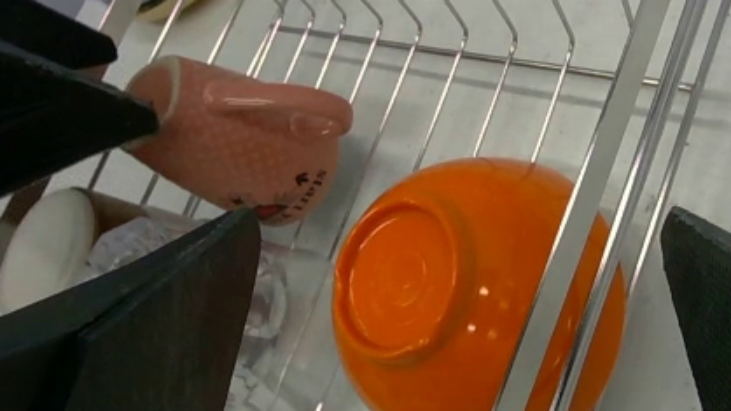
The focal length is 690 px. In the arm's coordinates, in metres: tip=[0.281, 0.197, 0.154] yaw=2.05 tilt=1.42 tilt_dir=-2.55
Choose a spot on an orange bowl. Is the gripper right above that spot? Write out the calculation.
Orange bowl: pixel (441, 264)
Going straight down, the gripper lands at: (601, 285)
Offset right in the picture ~ -0.045 m
Offset up in the picture ~ 0.010 m
Picture right, in the arm's axes = (cos(yaw), sin(yaw)) = (cos(2.05), sin(2.05)) = (-0.461, 0.887)
Picture up, in the arm's axes = (-sin(yaw), cos(yaw)) = (-0.887, -0.461)
Move = offset right * picture right + offset up * picture up = -0.045 * (-0.461, 0.887) + 0.010 * (-0.887, -0.461) = (0.012, -0.045) m
Target = tip + move = (0.281, 0.197) + (0.012, -0.045) = (0.293, 0.152) m
Length of the move = sqrt(0.012**2 + (-0.045)**2) = 0.047 m
Lined up (within 0.02 m)? 0.047 >= 0.02, so no
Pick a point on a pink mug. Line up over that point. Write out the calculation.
Pink mug: pixel (247, 142)
Going straight down, the gripper lands at: (601, 285)
Offset right in the picture ~ -0.154 m
Offset up in the picture ~ 0.085 m
Picture right, in the arm's axes = (cos(yaw), sin(yaw)) = (cos(2.05), sin(2.05)) = (-0.461, 0.887)
Picture up, in the arm's axes = (-sin(yaw), cos(yaw)) = (-0.887, -0.461)
Move = offset right * picture right + offset up * picture up = -0.154 * (-0.461, 0.887) + 0.085 * (-0.887, -0.461) = (-0.004, -0.176) m
Target = tip + move = (0.281, 0.197) + (-0.004, -0.176) = (0.277, 0.021) m
Length of the move = sqrt((-0.004)**2 + (-0.176)**2) = 0.176 m
Lined up before the move (within 0.02 m)? 0.176 >= 0.02, so no
